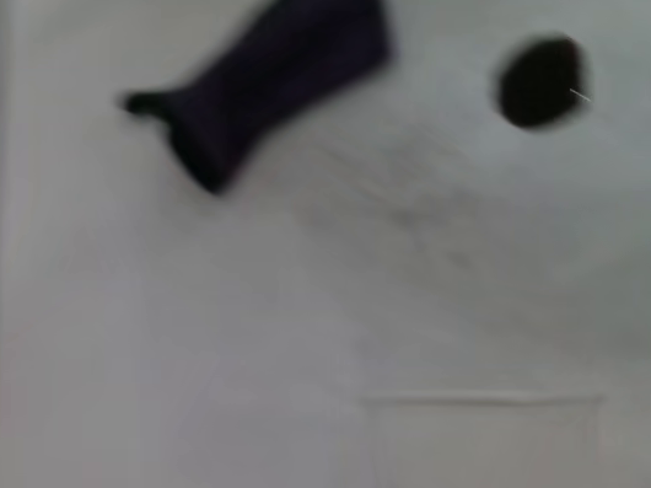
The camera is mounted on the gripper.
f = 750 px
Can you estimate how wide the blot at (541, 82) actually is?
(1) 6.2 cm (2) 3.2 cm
2
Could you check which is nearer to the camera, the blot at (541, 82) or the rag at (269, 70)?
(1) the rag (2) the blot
2
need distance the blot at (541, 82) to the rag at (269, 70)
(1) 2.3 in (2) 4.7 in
2
